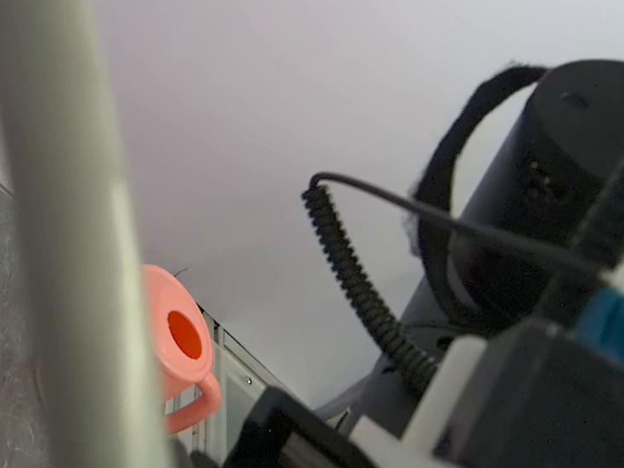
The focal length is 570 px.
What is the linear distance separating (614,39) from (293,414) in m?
0.594

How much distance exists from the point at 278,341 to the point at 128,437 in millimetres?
742

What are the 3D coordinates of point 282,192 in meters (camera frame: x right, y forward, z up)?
(-0.037, 0.681, 0.045)

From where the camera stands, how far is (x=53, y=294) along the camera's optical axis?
0.201 ft

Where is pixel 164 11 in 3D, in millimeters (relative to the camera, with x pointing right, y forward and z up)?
(-143, 544, 208)

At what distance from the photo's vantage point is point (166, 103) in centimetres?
59.7

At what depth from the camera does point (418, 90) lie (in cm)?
64.0

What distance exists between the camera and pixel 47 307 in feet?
0.202

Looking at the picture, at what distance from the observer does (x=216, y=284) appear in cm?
73.8

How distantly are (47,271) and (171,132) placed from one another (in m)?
0.581

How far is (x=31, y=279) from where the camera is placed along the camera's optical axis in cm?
6.1

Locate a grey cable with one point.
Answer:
(52,92)

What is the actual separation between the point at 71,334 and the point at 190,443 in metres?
0.562

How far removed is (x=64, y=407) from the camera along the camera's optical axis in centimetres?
6.5

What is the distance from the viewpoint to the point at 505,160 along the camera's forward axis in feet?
0.607
